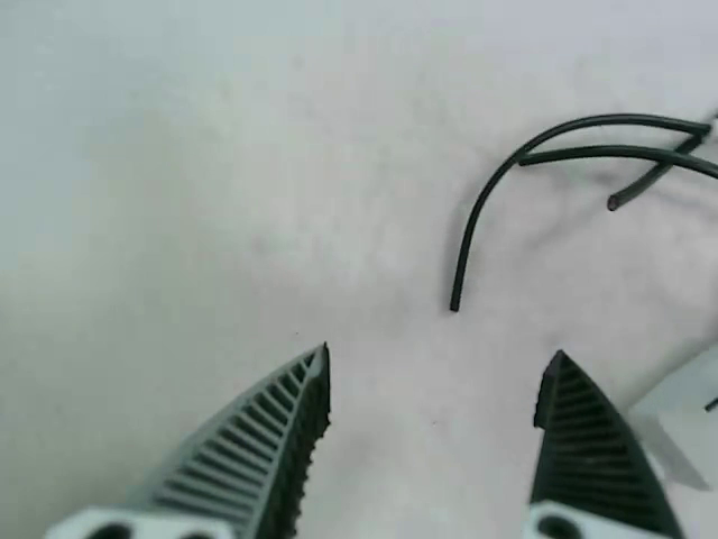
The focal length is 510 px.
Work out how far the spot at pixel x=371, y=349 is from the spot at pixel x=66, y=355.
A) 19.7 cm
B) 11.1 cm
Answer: B) 11.1 cm
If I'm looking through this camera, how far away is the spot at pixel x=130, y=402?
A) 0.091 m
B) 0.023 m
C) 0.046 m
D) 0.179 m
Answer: D) 0.179 m
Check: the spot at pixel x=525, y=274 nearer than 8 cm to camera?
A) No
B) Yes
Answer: A) No
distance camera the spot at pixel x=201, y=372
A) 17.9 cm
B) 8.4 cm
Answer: A) 17.9 cm
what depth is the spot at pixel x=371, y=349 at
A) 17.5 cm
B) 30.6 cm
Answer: A) 17.5 cm
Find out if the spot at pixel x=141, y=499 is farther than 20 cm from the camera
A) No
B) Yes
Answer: A) No
